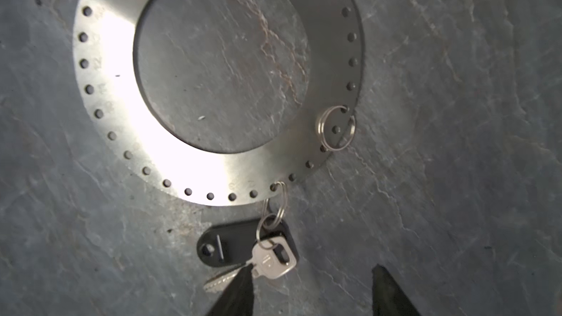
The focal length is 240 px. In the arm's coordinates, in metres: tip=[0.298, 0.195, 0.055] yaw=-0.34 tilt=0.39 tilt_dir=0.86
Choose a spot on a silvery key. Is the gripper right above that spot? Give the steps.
Silvery key: at (273, 260)
Going straight down, the gripper lands at: (300, 231)
Offset right in the picture ≈ -0.015 m
Offset up in the picture ≈ -0.015 m
Picture right, in the arm's axes = (cos(yaw), sin(yaw)) = (cos(-0.34), sin(-0.34)) = (0.943, -0.333)
Picture up, in the arm's axes = (-sin(yaw), cos(yaw)) = (0.333, 0.943)
Move = offset right * picture right + offset up * picture up = -0.015 * (0.943, -0.333) + (-0.015) * (0.333, 0.943) = (-0.019, -0.009) m
Goal = tip + move = (0.298, 0.195) + (-0.019, -0.009) = (0.279, 0.186) m
Length of the move = sqrt((-0.019)^2 + (-0.009)^2) = 0.021 m
Lined up (within 0.02 m)? 0.021 >= 0.02, so no
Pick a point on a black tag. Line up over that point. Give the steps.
Black tag: at (225, 245)
Going straight down, the gripper lands at: (300, 231)
Offset right in the picture ≈ -0.042 m
Offset up in the picture ≈ -0.005 m
Picture right, in the arm's axes = (cos(yaw), sin(yaw)) = (cos(-0.34), sin(-0.34)) = (0.943, -0.333)
Picture up, in the arm's axes = (-sin(yaw), cos(yaw)) = (0.333, 0.943)
Move = offset right * picture right + offset up * picture up = -0.042 * (0.943, -0.333) + (-0.005) * (0.333, 0.943) = (-0.041, 0.009) m
Goal = tip + move = (0.298, 0.195) + (-0.041, 0.009) = (0.257, 0.204) m
Length of the move = sqrt((-0.041)^2 + 0.009^2) = 0.042 m
Lined up before moving (within 0.02 m)? 0.042 >= 0.02, so no
